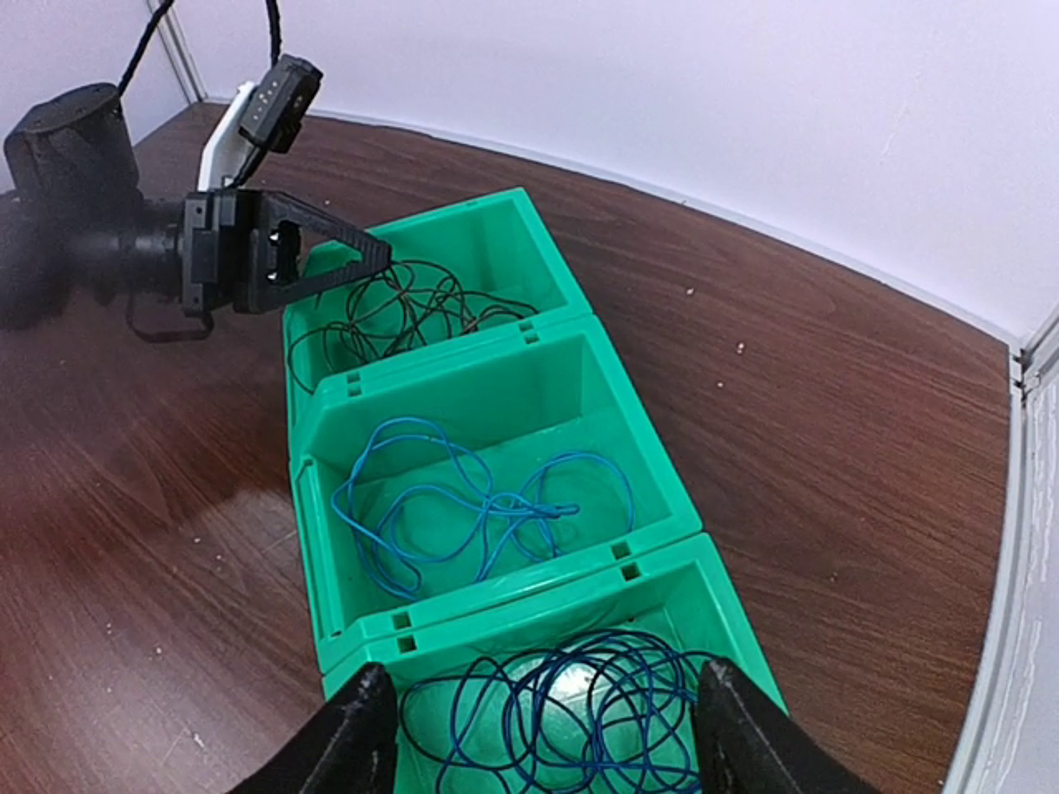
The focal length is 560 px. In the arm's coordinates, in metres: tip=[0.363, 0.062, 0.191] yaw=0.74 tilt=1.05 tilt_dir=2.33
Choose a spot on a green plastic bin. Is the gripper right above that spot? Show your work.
Green plastic bin: pixel (546, 392)
Going straight down, the gripper lands at: (560, 730)
Error right in the image: about -0.001 m
Error up in the image: about 0.168 m
Image right, in the arm's axes = (cos(yaw), sin(yaw)) = (cos(0.74), sin(0.74)) = (0.738, 0.674)
Image up, in the arm's axes = (-sin(yaw), cos(yaw)) = (-0.674, 0.738)
Move = error right * image right + error up * image up = -0.001 * (0.738, 0.674) + 0.168 * (-0.674, 0.738) = (-0.114, 0.123) m
Target = tip + move = (0.363, 0.062) + (-0.114, 0.123) = (0.249, 0.185) m
Distance to move = sqrt((-0.114)^2 + 0.123^2) = 0.168 m
Lined up (within 0.02 m)? 0.168 >= 0.02, so no
